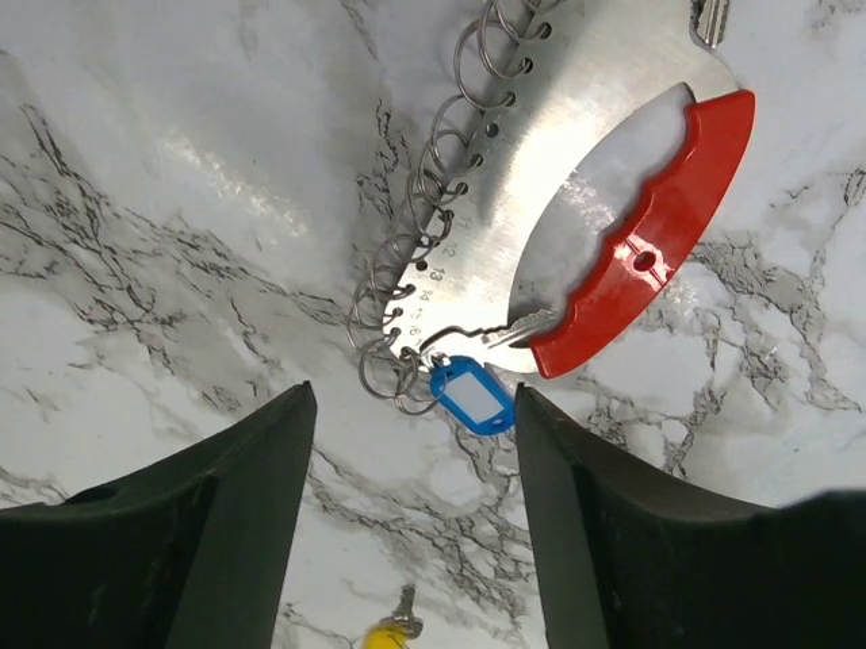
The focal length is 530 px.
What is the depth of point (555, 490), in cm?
9.5
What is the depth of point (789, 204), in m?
0.184
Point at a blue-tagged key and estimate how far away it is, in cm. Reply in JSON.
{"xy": [474, 395], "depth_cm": 21.4}
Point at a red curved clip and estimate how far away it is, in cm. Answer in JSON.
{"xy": [678, 203], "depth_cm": 17.6}
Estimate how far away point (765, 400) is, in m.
0.233
